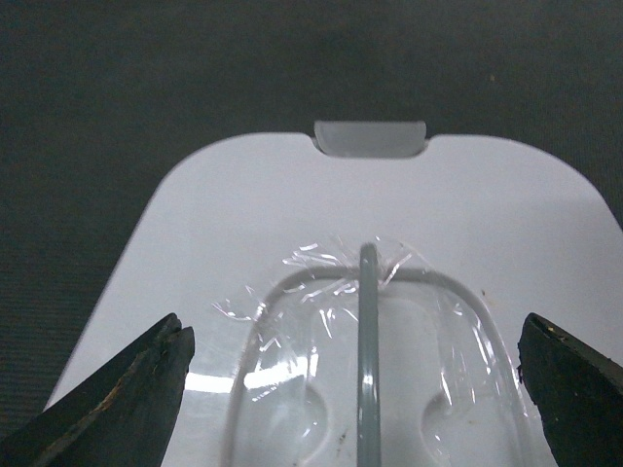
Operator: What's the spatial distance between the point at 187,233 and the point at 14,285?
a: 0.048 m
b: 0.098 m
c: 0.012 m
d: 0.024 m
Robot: b: 0.098 m
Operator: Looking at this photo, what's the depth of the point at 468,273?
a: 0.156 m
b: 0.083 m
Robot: a: 0.156 m
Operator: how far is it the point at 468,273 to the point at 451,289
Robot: 0.010 m
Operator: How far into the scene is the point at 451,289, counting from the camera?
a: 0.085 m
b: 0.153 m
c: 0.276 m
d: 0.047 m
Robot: b: 0.153 m
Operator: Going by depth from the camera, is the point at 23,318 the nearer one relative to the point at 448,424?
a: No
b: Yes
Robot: a: No
